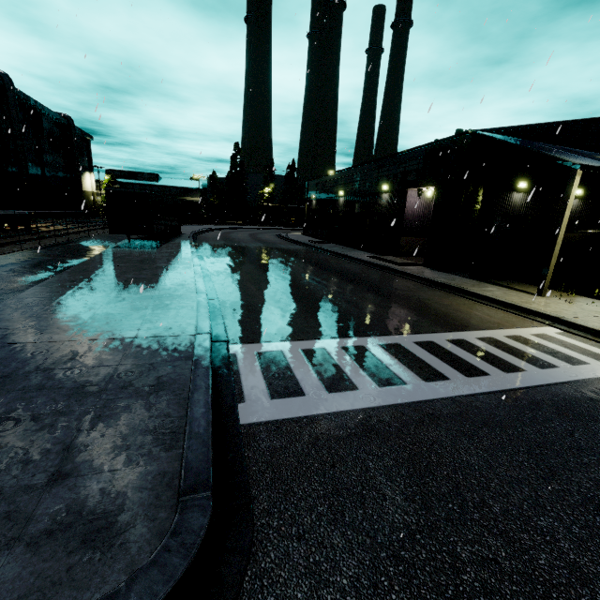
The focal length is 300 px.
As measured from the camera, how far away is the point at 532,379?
21.1 ft

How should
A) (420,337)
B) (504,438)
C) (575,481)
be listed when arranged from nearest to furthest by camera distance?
(575,481), (504,438), (420,337)

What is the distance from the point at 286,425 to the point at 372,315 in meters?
6.25

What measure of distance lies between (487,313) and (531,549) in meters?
9.59

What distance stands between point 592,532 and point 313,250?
85.2 ft

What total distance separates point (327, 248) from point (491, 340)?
801 inches

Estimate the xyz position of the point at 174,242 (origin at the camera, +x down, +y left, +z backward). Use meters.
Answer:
(-4.83, 10.48, -25.12)

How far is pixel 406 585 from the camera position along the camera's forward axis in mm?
2625

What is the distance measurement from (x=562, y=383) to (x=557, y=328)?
472 cm

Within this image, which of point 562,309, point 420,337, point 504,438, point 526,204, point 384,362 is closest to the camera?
point 504,438

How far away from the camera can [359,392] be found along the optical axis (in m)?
5.52

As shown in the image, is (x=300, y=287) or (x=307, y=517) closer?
(x=307, y=517)

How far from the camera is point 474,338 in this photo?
855 centimetres

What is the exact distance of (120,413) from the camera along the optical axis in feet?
13.6

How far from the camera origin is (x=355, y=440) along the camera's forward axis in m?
4.32

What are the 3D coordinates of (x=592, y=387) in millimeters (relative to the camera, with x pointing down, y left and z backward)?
(1826, -6104, -6250)

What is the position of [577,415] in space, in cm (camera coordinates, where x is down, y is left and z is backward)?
(202, -486, -525)

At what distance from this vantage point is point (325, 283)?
14.4 meters

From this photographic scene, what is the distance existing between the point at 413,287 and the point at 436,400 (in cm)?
1029

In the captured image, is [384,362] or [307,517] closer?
[307,517]

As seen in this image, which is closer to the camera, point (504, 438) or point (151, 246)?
point (504, 438)

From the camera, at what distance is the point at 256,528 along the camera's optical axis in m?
3.02

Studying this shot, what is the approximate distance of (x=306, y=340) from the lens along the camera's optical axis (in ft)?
25.1
